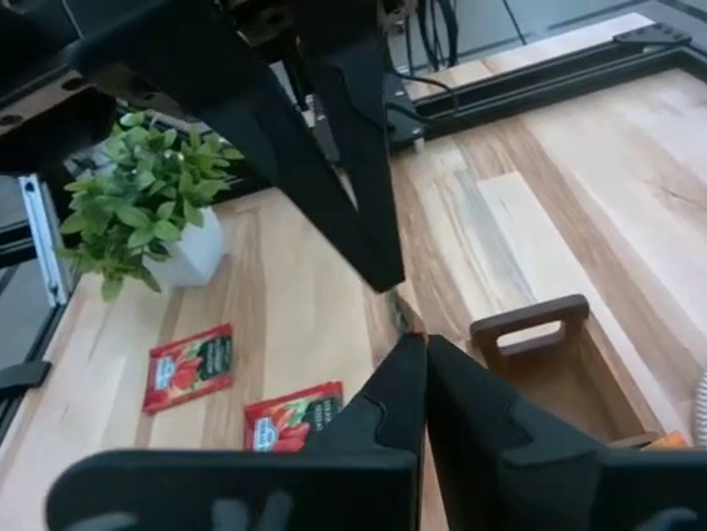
Prompt: please estimate depth for the surface at (146, 165)
A: 38.9 centimetres
B: 111.0 centimetres
C: 23.1 centimetres
D: 65.7 centimetres
Response: A

Prompt: what depth is the surface at (92, 427) at
A: 75.7 centimetres
B: 39.2 centimetres
Response: B

Prompt: Tell me which of the surface at (187, 342) and the surface at (629, 50) is more distant from the lens.
A: the surface at (187, 342)
B: the surface at (629, 50)
Response: B

Prompt: Estimate depth: the surface at (274, 372).
A: 37.9 centimetres
B: 5.2 centimetres
C: 19.5 centimetres
D: 10.0 centimetres
Response: A

Prompt: I want to know how far the surface at (95, 36) is from the camera.
A: 9.8 centimetres
B: 28.1 centimetres
C: 16.6 centimetres
Response: A

Prompt: Any idea how far the surface at (176, 245) is from the surface at (187, 342)?
A: 8.5 centimetres
B: 13.9 centimetres
Response: A

Prompt: How far from the camera would you say the surface at (176, 245) is?
A: 42.2 centimetres
B: 115.2 centimetres
C: 69.8 centimetres
D: 190.2 centimetres
Response: A

